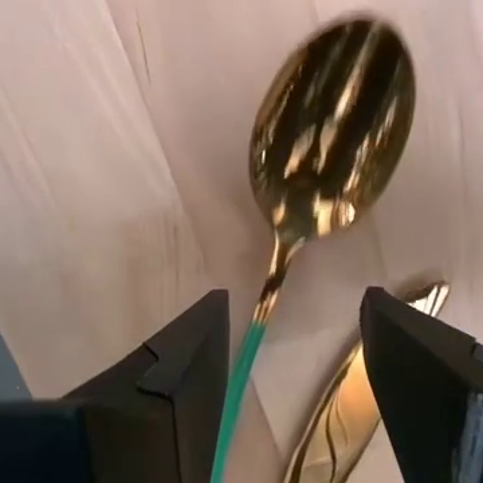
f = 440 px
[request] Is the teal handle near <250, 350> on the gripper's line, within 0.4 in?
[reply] no
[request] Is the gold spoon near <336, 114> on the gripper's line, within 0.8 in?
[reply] no
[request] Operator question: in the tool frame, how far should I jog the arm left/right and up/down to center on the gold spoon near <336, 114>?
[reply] right 0.3 in, up 1.9 in
